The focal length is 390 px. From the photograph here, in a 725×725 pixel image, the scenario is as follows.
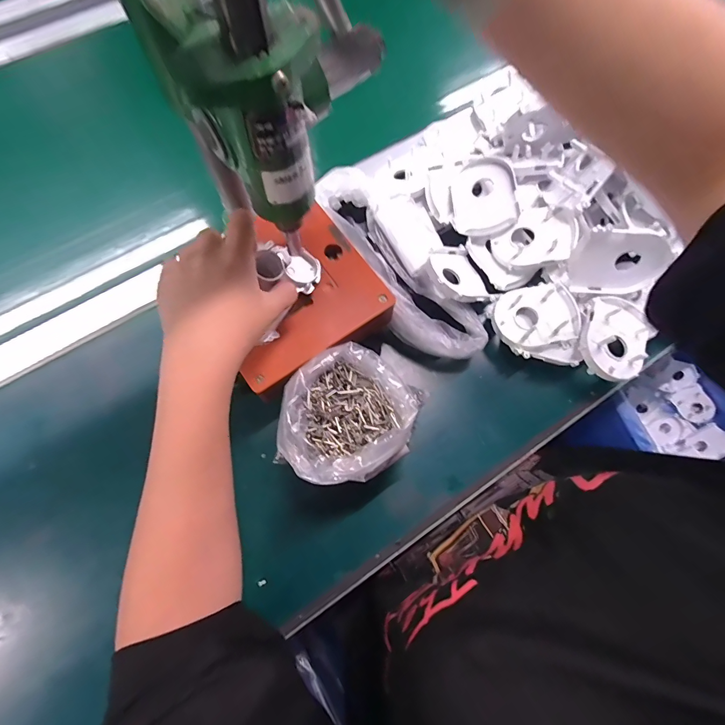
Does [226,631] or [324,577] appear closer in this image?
[226,631]

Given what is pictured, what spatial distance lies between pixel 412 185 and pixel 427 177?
19mm

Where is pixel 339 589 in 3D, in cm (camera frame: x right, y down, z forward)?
(-2.1, 20.3, 34.8)

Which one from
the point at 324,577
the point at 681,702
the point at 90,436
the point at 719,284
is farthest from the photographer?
the point at 90,436

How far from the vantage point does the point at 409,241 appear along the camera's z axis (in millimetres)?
419

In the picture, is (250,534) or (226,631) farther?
(250,534)

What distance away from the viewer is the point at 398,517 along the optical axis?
362 mm

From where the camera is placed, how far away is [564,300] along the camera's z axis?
1.317 ft

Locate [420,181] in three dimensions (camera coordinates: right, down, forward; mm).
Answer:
(66, -206, 443)

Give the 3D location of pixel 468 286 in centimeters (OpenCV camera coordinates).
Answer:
(11.3, -8.1, 41.5)

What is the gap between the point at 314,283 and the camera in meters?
0.352

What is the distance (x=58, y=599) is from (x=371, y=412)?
342mm

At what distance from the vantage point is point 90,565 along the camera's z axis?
0.377 m

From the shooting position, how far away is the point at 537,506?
0.260m

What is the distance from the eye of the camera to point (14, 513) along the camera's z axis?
0.356m

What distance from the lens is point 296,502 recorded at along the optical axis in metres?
0.374

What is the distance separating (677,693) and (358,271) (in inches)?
12.91

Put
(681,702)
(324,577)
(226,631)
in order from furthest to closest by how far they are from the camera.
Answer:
(324,577) > (226,631) > (681,702)

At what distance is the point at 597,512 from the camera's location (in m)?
0.223

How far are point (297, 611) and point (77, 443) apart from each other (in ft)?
0.903

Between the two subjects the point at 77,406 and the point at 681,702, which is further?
the point at 77,406

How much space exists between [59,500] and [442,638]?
0.373 m
